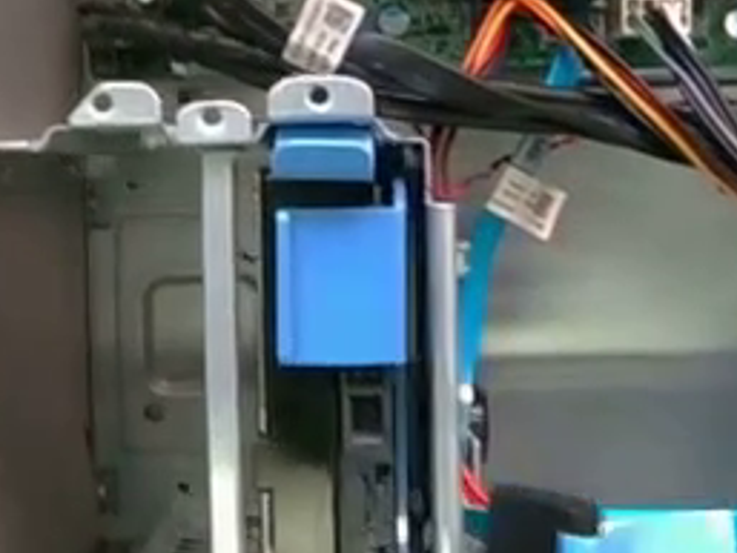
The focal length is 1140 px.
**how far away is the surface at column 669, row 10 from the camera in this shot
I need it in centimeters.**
Its depth is about 29.5 centimeters.

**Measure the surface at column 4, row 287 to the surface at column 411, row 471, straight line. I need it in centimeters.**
It comes to 11.3 centimeters.

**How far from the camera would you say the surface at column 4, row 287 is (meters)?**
Somewhere near 0.261 meters.

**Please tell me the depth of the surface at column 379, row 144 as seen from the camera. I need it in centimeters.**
The depth is 19.2 centimeters.

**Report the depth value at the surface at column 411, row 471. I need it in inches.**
About 8.0 inches.

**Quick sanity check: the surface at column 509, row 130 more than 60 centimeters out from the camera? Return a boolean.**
False

